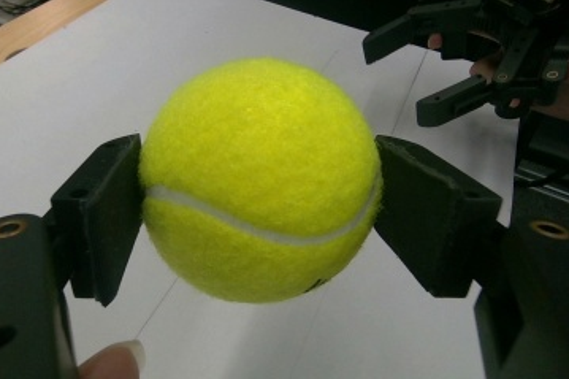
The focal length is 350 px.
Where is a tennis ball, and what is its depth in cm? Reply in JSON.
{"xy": [259, 165], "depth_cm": 7.3}
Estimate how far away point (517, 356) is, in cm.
5.8
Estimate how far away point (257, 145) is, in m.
0.07
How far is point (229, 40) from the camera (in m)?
0.42
